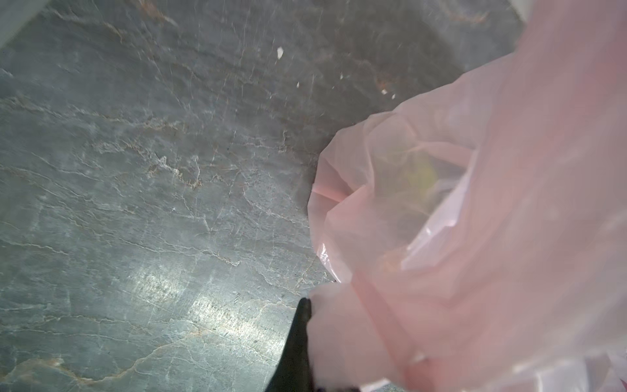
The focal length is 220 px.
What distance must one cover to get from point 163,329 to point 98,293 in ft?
0.19

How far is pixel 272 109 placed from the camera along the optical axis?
0.22 m

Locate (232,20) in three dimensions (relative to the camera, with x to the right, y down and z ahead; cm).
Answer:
(-7.8, -15.0, 21.1)

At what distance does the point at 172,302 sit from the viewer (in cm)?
19.7

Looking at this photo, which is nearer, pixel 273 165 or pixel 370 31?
pixel 273 165

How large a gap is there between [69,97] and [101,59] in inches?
1.46

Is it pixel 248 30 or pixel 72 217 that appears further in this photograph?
pixel 248 30

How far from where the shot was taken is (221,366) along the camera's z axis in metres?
0.21

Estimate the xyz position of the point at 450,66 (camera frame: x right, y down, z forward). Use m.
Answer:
(0.191, -0.157, 0.305)

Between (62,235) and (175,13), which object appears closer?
(62,235)

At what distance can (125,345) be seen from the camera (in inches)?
7.32

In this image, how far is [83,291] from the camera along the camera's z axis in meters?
0.18

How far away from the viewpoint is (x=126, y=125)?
0.605 ft

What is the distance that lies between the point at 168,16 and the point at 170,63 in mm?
39

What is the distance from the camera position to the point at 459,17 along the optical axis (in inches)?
12.23

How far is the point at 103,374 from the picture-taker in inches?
7.13

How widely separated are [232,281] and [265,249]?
0.137 feet
